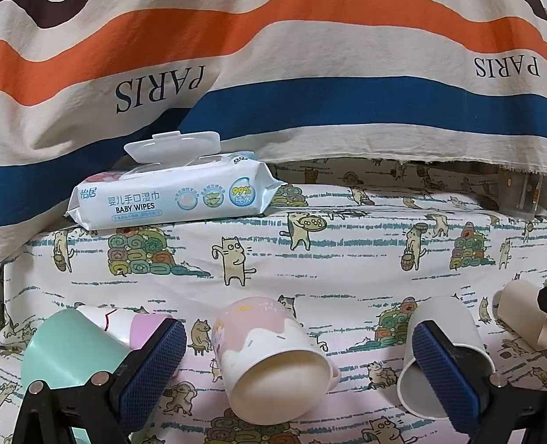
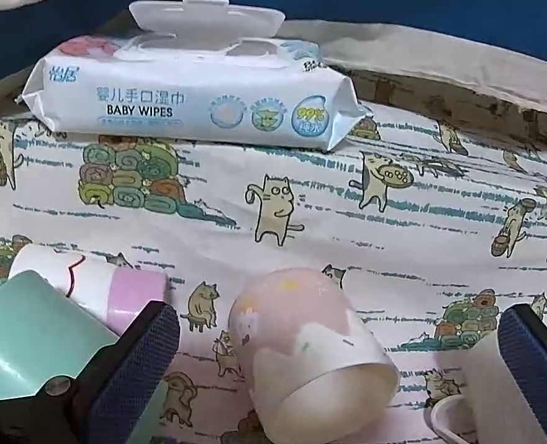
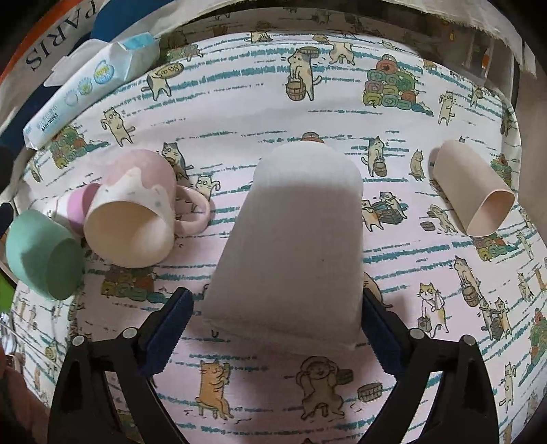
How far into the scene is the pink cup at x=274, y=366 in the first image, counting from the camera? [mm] 192 mm.
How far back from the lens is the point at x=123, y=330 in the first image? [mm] The camera is 210 mm from the point at x=123, y=330 in the first image.
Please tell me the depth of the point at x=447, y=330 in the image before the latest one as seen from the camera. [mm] Looks like 320 mm.
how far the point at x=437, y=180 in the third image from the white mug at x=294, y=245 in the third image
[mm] ~234 mm
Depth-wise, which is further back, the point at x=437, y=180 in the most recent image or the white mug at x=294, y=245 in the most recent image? Probably the point at x=437, y=180 in the most recent image.
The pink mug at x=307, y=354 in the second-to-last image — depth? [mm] About 184 mm from the camera.
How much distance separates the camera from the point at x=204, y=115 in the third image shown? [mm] Approximately 177 mm.
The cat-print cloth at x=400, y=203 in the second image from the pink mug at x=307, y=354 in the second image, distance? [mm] Just about 133 mm.
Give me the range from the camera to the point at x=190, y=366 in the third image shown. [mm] I'd say 115 mm.
